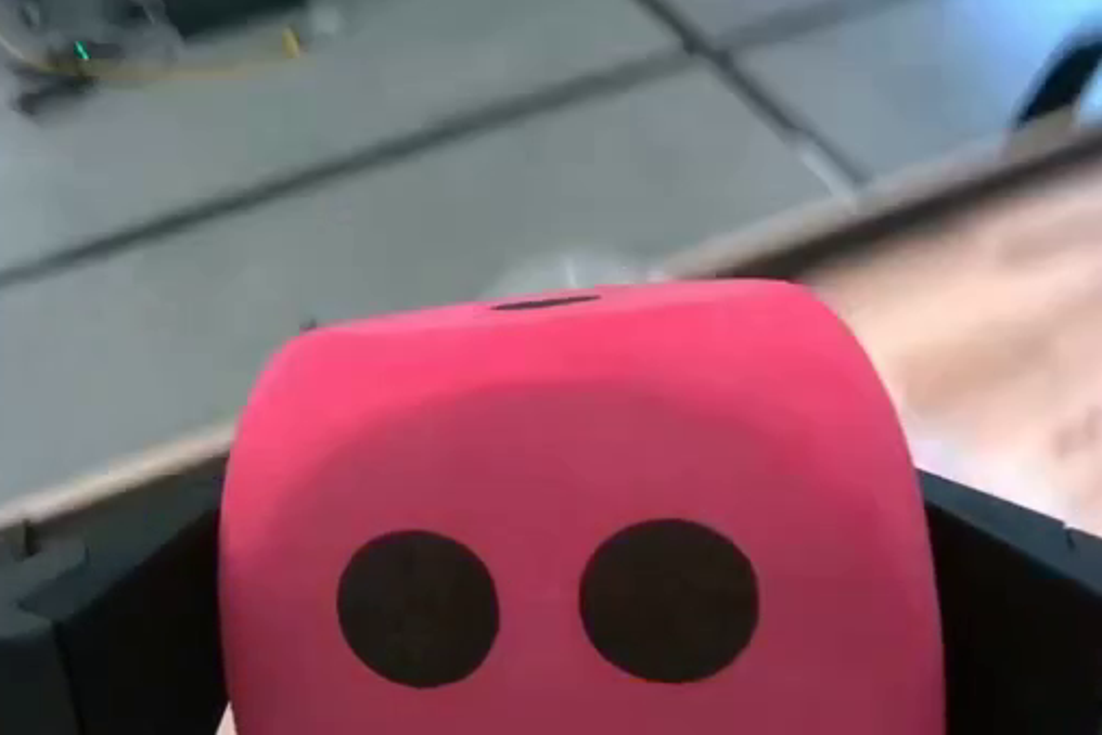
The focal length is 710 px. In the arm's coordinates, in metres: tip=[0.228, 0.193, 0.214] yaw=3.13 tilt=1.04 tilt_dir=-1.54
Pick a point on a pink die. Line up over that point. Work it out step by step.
Pink die: at (573, 514)
Going straight down, the gripper lands at: (559, 474)
Gap right in the picture ≈ 0.000 m
Gap up in the picture ≈ -0.023 m
Picture right, in the arm's axes = (cos(yaw), sin(yaw)) = (cos(3.13), sin(3.13)) = (-1.000, 0.012)
Picture up, in the arm's axes = (-sin(yaw), cos(yaw)) = (-0.012, -1.000)
Move = gap right × picture right + gap up × picture up = 0.000 × (-1.000, 0.012) + (-0.023) × (-0.012, -1.000) = (0.000, 0.023) m
Target = tip + move = (0.228, 0.193) + (0.000, 0.023) = (0.228, 0.216) m
Distance to move = √(0.000² + 0.023²) = 0.023 m
Lined up before moving (within 0.02 m)? 0.023 ≥ 0.02, so no
